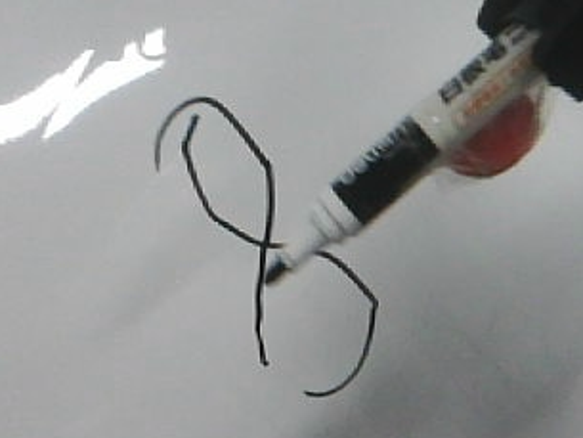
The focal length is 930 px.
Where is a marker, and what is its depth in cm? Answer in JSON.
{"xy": [501, 73], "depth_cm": 23.4}
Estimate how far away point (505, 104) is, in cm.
23.9
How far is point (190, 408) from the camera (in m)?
0.342
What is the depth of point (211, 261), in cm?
34.3
